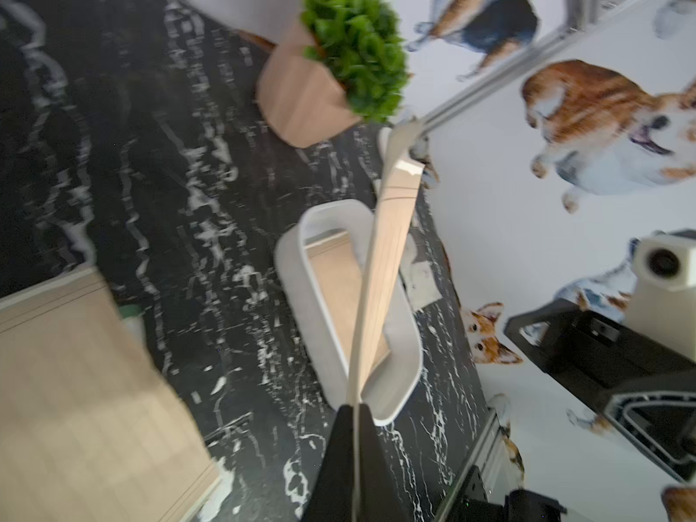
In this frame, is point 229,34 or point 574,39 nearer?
point 229,34

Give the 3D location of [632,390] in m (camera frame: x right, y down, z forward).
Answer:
(0.168, 0.071, 0.169)

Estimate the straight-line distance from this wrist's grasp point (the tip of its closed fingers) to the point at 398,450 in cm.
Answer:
39.7

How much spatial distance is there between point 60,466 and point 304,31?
0.38 meters

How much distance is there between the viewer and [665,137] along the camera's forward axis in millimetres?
530

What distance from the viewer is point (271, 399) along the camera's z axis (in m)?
0.30

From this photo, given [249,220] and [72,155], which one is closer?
[72,155]

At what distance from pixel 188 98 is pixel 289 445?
357 mm

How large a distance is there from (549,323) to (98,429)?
346mm

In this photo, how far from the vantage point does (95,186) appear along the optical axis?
23.4 cm

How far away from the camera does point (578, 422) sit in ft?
2.11

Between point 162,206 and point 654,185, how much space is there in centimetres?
81.1

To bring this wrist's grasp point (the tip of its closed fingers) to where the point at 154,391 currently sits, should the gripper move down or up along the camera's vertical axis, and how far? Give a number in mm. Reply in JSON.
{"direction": "down", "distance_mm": 43}

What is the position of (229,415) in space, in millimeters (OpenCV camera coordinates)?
(-106, 129, 267)

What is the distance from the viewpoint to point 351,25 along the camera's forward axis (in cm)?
28.1

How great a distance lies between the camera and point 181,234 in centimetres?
27.5

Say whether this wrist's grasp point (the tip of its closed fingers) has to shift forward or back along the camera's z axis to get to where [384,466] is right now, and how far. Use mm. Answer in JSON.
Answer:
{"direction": "back", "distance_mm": 27}

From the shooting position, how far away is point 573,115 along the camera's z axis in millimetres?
613

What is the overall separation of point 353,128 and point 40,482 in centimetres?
56.7

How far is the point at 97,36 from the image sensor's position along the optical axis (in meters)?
0.26

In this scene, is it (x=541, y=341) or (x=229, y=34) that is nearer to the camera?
(x=541, y=341)

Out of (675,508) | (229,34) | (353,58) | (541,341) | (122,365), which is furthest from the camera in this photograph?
(675,508)

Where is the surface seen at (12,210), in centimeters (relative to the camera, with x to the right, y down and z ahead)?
(-22.2, -3.2, 19.7)

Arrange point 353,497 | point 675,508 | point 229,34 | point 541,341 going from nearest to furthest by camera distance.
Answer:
point 353,497
point 541,341
point 229,34
point 675,508

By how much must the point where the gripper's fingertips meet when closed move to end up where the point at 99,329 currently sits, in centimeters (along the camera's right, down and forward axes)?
(-17.4, -0.4, 11.1)

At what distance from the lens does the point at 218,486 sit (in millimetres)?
239

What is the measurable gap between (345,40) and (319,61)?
0.03 metres
